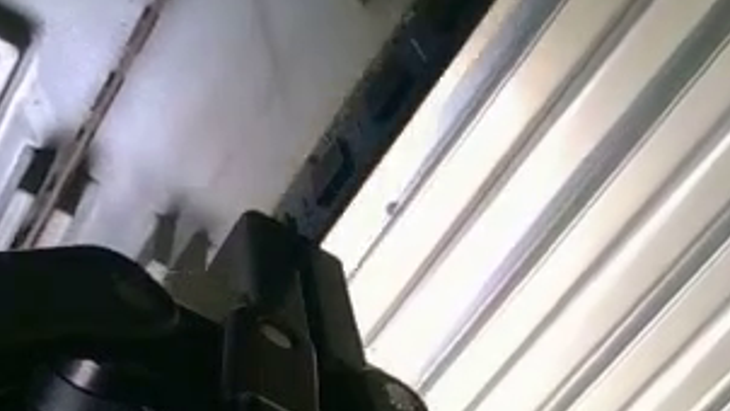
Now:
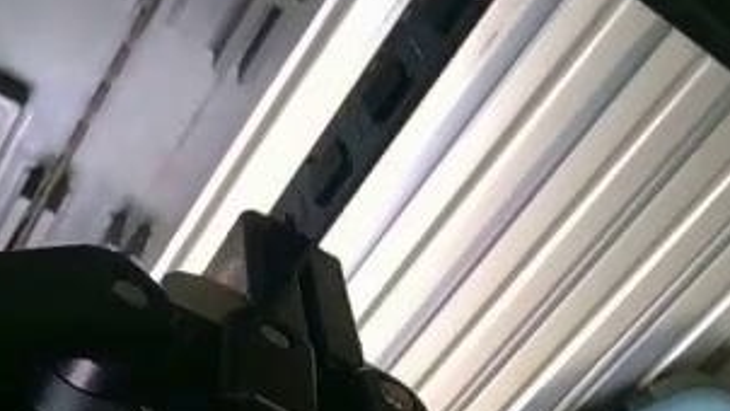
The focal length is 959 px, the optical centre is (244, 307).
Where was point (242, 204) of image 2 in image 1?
hidden
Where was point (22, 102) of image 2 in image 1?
[22, 46]
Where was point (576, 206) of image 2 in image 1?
out of view
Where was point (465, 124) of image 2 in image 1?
[687, 80]
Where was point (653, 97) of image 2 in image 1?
out of view
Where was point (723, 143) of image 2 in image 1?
out of view
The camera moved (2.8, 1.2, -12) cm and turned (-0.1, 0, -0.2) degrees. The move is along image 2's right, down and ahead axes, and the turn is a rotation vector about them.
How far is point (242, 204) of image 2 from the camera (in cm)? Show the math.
In image 1: hidden, so can't triangulate
Depth by eye ~ 37.4 cm
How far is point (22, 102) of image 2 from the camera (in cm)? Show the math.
In image 1: (22, 46)
Lens distortion: small
Without the rotation = (22, 46) rotated by (0.1, 0, 0.2) degrees = (23, 43)
Disparity in y = 43 - 102 = -59 px
Pixels from centre = 43 - 307 = -264 px
Depth = (focal length * move down - pixels from centre * move ahead) / disparity = (959 * 1.2 - (-264) * (-12)) / (-59) = (1150.8 - 3168) / (-59) = -2017.2 / (-59) = 34.2 cm
